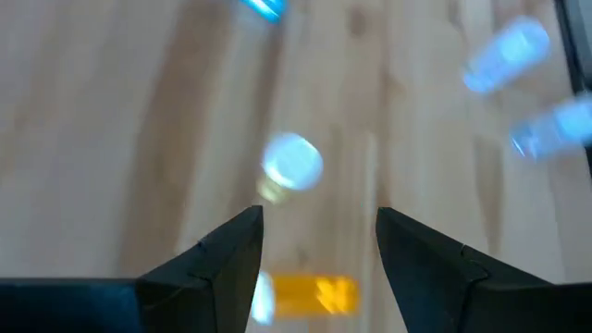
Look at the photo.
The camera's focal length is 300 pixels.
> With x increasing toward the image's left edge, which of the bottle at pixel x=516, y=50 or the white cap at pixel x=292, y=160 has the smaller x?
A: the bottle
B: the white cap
A: the bottle
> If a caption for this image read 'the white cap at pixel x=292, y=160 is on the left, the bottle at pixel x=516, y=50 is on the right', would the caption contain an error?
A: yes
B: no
B: no
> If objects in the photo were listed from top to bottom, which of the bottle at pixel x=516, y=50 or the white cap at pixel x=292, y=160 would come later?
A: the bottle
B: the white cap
B: the white cap
